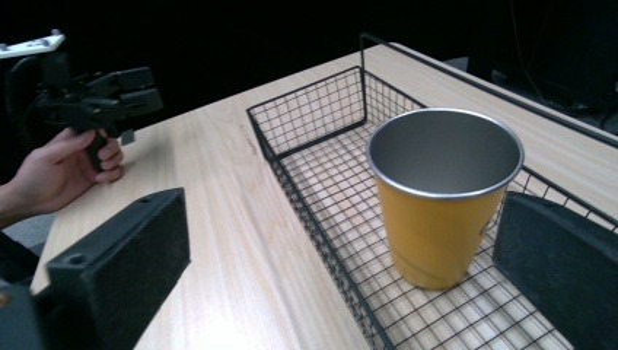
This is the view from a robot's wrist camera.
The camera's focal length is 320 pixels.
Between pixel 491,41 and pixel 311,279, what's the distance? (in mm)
1463 millimetres
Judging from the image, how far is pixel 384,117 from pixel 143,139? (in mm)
376 millimetres
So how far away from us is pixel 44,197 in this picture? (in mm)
383 millimetres
